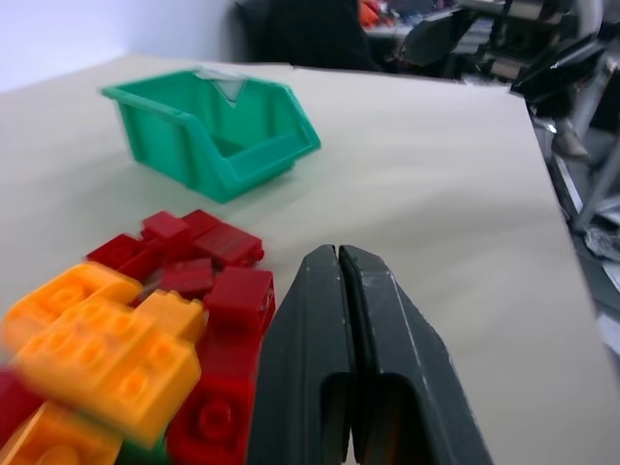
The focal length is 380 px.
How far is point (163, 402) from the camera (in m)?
0.129
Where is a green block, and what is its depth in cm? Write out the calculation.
Position in the image: (209, 116)
Endpoints: (136, 159), (285, 85)
Size in pixels = √((285 - 136)² + (159 - 85)²) = 166 px
Real size ≈ 16.2 cm
Distance = focal length · real size / size in pixels = 380 · 16.2 / 166 = 37.1 cm
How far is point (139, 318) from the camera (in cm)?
15.0
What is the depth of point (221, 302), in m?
0.185
